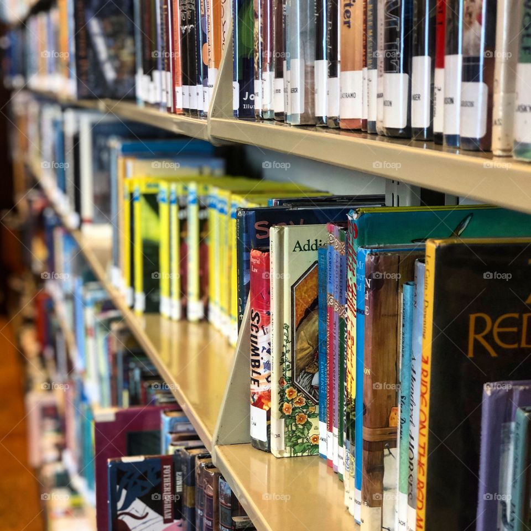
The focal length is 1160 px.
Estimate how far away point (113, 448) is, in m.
1.65
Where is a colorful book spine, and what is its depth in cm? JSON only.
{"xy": [322, 350], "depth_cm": 110.2}
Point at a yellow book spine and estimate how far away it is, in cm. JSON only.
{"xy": [165, 248], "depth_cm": 170.0}
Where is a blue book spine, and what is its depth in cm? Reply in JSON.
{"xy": [358, 380], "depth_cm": 98.3}
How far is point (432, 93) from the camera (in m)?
0.89
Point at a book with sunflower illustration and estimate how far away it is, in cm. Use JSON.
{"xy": [295, 339], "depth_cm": 111.7}
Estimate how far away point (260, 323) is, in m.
1.14
